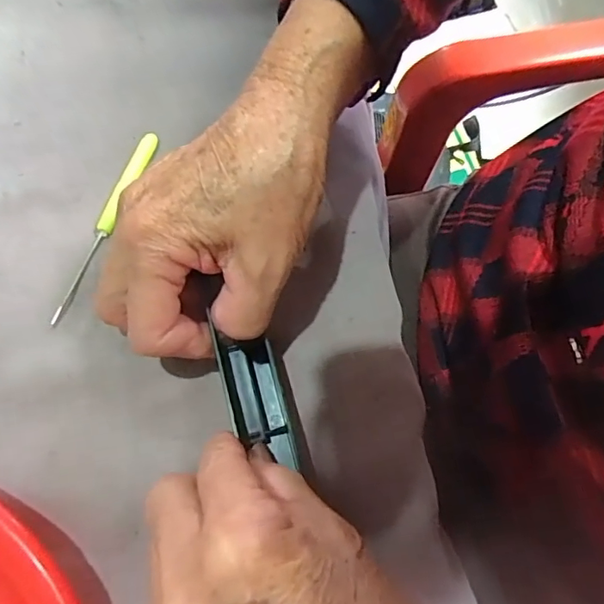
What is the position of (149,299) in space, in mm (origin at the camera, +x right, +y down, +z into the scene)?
(-59, -1, 194)

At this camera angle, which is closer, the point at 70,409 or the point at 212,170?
the point at 212,170

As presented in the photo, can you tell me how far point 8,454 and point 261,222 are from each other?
6.10 inches

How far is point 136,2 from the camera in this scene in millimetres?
312

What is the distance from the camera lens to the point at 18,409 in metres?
0.229

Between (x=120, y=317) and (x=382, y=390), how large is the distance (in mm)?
126

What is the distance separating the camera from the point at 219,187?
18.5 cm

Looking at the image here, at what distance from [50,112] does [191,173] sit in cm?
16.4

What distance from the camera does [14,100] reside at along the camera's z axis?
0.974 ft

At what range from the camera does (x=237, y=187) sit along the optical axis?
184 mm

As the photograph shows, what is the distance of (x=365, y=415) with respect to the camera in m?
0.236

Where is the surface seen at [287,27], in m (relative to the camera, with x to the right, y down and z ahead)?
(-0.006, -0.108, 0.198)

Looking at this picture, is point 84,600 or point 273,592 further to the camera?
point 84,600

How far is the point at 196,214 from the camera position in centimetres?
18.5

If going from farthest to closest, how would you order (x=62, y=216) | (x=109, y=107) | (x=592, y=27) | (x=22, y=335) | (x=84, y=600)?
(x=592, y=27), (x=109, y=107), (x=62, y=216), (x=22, y=335), (x=84, y=600)

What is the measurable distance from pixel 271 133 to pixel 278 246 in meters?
0.041

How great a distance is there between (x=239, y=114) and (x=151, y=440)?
149 mm

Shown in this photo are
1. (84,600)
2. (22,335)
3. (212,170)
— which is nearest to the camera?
(212,170)

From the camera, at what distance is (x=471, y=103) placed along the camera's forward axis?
0.374m

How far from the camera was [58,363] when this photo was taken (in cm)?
23.9

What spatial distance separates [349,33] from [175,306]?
12.9 cm

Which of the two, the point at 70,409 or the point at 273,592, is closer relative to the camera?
the point at 273,592

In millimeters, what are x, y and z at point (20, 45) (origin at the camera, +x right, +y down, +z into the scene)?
(-176, -160, 311)
